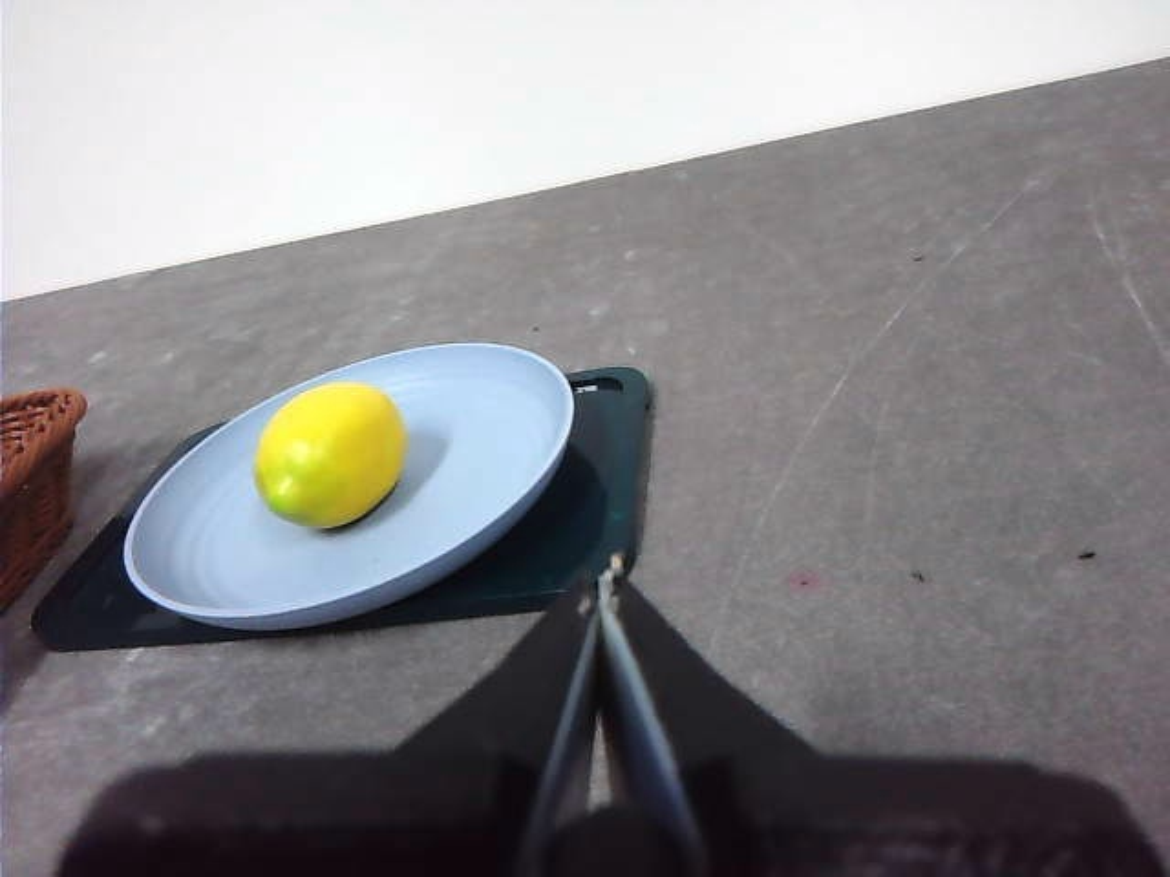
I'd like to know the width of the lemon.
About 60 mm.
